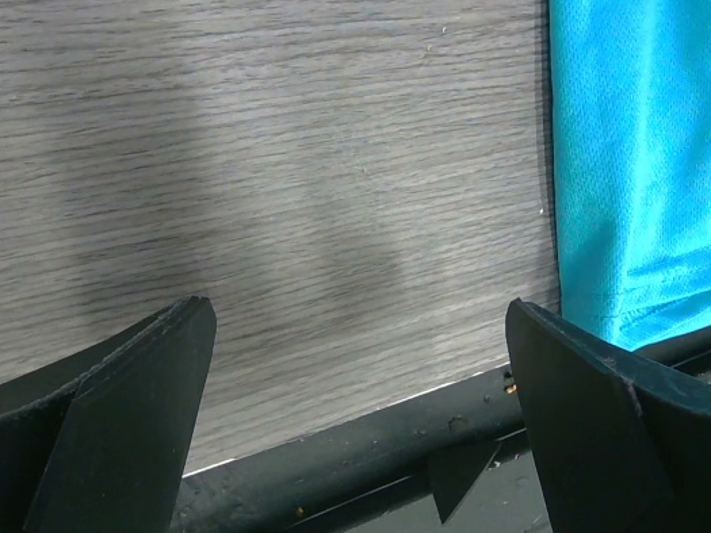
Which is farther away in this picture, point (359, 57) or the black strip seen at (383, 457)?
My answer is the black strip seen at (383, 457).
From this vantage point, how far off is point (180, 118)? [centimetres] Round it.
Roughly 14 cm.
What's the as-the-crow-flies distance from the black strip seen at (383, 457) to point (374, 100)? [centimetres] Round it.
That's roughly 14 cm.
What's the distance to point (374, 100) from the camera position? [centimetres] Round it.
Estimated at 16 cm.
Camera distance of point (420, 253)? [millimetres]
It's roughly 181 mm from the lens.
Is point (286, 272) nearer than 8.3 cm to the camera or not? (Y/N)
N.
